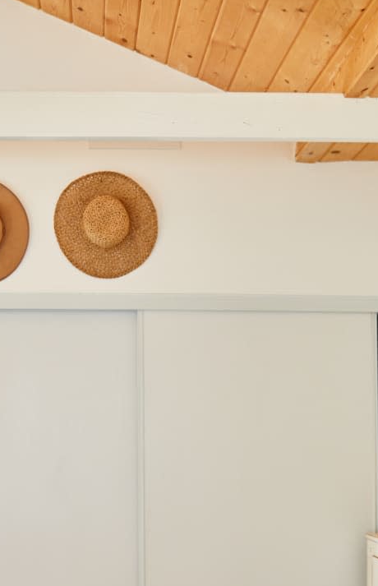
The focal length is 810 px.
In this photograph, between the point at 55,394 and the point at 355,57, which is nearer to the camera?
the point at 355,57

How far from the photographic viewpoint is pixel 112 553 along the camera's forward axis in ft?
10.4

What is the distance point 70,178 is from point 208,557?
1.64 m

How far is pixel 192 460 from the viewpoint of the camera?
3229mm

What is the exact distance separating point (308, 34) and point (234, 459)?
5.30 feet

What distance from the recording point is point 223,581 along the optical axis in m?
3.17

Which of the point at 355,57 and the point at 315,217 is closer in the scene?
the point at 355,57

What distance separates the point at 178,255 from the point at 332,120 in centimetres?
88

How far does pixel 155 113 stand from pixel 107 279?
2.54ft

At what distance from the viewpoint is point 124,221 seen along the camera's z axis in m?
3.27

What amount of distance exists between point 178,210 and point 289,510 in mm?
1313

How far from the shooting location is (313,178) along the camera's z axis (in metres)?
3.47

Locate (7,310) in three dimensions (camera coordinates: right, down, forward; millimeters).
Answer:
(-738, 70, 3265)

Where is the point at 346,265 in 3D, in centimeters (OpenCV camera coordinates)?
(65, -11, 343)

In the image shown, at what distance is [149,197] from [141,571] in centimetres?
152

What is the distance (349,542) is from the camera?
326cm

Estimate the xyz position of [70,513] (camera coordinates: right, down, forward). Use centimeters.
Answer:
(-48, 89, 319)

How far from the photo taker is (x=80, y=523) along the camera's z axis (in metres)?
3.18

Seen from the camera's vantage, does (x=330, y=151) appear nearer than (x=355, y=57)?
No

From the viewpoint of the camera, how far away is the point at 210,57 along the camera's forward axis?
3127 mm

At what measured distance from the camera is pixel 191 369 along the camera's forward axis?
3.28 meters
